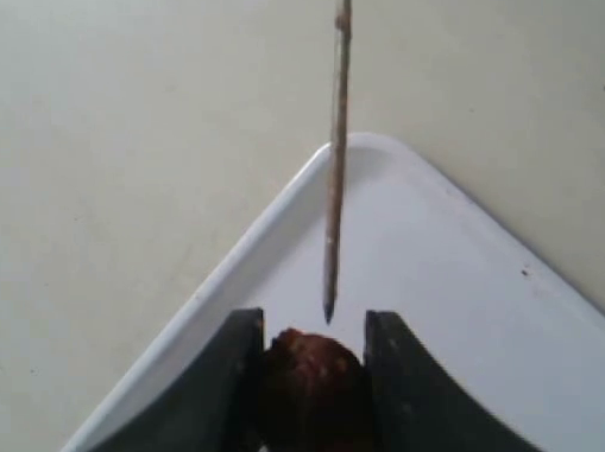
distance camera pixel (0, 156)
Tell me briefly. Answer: Measured from the camera, pixel (0, 156) is 320 millimetres away.
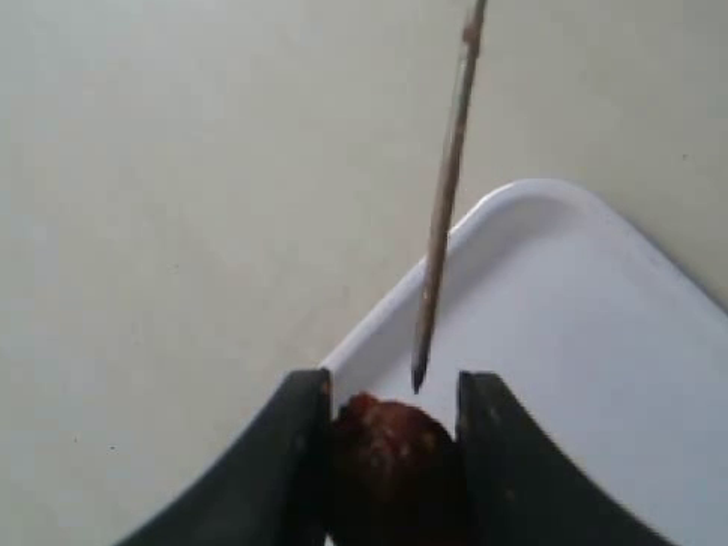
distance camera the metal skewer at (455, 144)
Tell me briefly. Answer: Measured from the camera, the metal skewer at (455, 144) is 264 millimetres away.
